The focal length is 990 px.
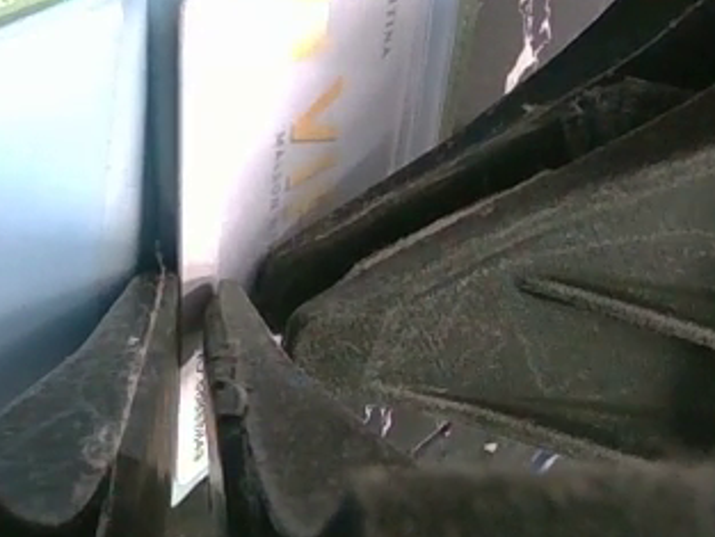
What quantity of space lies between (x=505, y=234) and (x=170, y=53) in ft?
0.169

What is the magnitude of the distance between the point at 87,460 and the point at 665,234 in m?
0.096

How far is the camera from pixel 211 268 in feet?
0.475

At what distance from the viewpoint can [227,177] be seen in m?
0.140

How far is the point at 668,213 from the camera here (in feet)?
0.478

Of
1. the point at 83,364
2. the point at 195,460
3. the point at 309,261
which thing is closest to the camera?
the point at 83,364

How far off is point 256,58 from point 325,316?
0.037 metres

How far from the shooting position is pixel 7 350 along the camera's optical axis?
0.396 feet

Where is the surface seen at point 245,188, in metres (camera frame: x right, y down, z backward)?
(-0.017, -0.012, -0.145)

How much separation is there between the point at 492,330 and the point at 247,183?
0.134 feet

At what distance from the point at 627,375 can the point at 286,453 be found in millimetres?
88

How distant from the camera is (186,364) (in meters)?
0.148

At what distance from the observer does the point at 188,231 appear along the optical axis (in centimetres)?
13.7

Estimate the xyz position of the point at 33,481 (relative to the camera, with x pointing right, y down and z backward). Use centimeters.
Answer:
(-2.5, 1.6, -7.3)

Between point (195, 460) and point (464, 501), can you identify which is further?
point (195, 460)

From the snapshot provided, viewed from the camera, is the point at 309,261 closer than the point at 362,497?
No

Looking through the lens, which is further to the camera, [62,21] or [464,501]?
[62,21]

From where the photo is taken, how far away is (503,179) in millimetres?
157

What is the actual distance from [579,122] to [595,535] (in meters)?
0.129

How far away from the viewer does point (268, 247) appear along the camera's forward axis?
0.156 metres

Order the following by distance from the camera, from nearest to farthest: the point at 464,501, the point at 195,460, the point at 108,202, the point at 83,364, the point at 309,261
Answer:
1. the point at 464,501
2. the point at 83,364
3. the point at 108,202
4. the point at 309,261
5. the point at 195,460

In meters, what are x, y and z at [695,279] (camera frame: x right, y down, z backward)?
(0.048, 0.001, -0.153)

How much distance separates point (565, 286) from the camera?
14.6 centimetres
